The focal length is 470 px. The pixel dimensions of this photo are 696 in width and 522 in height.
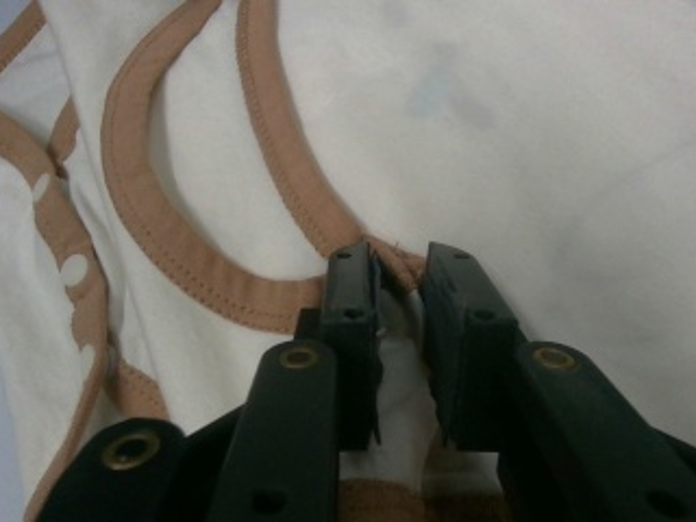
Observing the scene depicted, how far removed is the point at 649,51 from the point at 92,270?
0.514 ft

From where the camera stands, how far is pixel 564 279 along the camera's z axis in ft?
0.347

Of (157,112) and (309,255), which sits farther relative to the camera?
(157,112)

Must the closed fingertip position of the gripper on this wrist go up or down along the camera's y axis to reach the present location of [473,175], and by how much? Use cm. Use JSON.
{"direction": "up", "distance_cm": 2.8}

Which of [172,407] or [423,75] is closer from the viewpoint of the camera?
[172,407]

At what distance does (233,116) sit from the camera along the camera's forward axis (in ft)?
0.413

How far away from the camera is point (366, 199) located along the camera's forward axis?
0.122 m

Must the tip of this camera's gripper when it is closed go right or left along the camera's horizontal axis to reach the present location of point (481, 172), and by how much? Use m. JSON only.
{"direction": "right", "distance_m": 0.024}

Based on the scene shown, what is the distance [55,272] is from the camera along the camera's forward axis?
12.8 centimetres

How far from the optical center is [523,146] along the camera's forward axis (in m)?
0.119

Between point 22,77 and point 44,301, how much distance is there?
0.280 feet

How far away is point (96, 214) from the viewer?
133 millimetres

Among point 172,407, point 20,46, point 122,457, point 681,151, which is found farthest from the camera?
point 20,46

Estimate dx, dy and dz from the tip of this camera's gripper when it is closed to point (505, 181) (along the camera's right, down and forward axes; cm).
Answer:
(2.9, -2.6, 0.5)

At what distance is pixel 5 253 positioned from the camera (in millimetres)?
134

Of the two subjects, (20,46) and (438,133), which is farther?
(20,46)

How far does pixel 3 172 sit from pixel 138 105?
5.1 centimetres

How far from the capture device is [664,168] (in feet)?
0.363

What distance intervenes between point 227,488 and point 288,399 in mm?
15

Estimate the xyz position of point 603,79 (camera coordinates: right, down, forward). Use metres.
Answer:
(0.066, -0.047, 0.121)

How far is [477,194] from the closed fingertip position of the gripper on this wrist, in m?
0.032

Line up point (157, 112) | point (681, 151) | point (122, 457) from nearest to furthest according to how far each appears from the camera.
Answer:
1. point (122, 457)
2. point (681, 151)
3. point (157, 112)

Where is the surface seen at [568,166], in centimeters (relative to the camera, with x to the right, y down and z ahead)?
(5.4, -2.3, 11.5)

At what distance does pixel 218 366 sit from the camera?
0.301 feet

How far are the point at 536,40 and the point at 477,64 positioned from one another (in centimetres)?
1.7

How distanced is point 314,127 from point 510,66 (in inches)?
2.19

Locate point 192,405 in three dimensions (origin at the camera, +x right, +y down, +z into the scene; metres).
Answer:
(-0.029, 0.027, 0.089)
